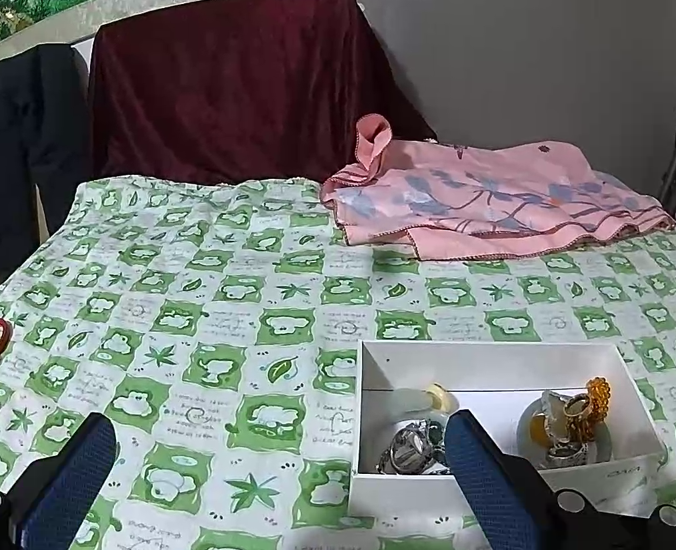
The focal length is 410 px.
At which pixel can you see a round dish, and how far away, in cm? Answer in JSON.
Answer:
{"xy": [573, 414], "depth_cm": 22.2}

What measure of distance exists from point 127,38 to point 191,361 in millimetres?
519

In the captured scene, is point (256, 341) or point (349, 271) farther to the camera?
point (349, 271)

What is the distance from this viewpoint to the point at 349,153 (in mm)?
565

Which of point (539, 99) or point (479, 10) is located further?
point (539, 99)

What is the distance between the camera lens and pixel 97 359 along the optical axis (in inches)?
11.19

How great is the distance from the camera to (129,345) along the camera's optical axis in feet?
0.983

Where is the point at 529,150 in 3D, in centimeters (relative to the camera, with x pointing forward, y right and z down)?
(71.4, 37.9, -24.3)

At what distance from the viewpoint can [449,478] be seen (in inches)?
6.55

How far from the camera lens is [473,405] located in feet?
0.839

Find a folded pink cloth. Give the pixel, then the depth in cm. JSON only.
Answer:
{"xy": [493, 201], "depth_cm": 49.0}

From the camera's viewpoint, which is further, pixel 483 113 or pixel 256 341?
pixel 483 113

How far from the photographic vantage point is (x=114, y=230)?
18.85 inches

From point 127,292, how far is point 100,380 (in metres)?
0.121

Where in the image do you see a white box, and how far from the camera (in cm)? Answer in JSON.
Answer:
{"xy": [493, 361], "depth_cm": 24.9}

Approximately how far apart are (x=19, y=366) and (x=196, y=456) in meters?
0.200

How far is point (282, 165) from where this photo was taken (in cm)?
58.3

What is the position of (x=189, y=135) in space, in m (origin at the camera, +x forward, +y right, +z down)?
(0.567, -0.218, -0.215)

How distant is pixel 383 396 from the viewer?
0.860 ft

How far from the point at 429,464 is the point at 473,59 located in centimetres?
72.9
